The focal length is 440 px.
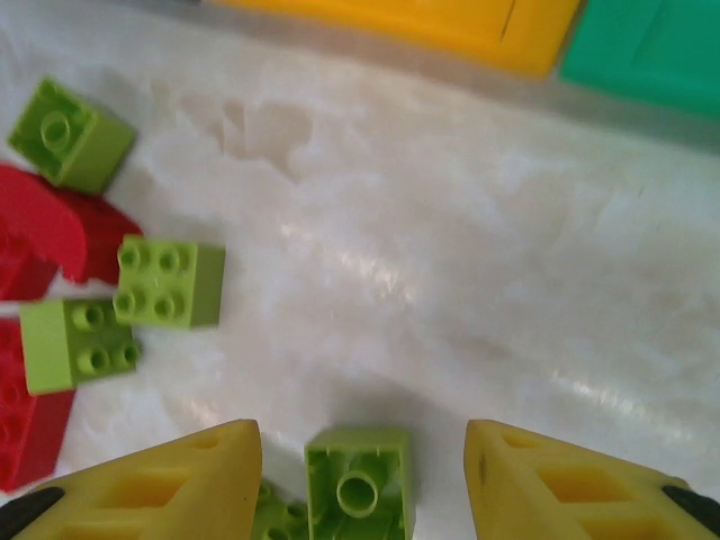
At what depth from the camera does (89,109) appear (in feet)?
0.534

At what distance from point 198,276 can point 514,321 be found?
11.2cm

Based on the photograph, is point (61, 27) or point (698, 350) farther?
point (61, 27)

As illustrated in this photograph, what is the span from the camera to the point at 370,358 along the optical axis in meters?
0.160

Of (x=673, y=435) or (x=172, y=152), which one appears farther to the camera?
(x=172, y=152)

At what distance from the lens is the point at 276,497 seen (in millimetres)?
165

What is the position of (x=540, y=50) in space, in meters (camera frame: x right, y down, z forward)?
(0.048, -0.059, 0.116)

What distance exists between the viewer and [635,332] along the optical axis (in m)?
0.142

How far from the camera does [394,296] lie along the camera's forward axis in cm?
15.9

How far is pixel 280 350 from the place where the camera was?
6.61 inches

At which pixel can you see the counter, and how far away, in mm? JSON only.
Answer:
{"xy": [450, 281], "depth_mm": 155}

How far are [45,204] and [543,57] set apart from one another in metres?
0.169

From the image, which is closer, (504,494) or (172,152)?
(504,494)

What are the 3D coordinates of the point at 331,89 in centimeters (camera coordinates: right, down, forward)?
(-1.1, -7.1, 16.8)

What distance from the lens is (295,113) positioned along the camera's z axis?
0.171 metres

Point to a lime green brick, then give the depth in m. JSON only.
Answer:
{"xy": [358, 495], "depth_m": 0.141}

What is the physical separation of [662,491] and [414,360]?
0.320 feet

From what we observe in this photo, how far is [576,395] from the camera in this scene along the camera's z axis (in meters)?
0.144

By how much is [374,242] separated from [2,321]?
151 millimetres
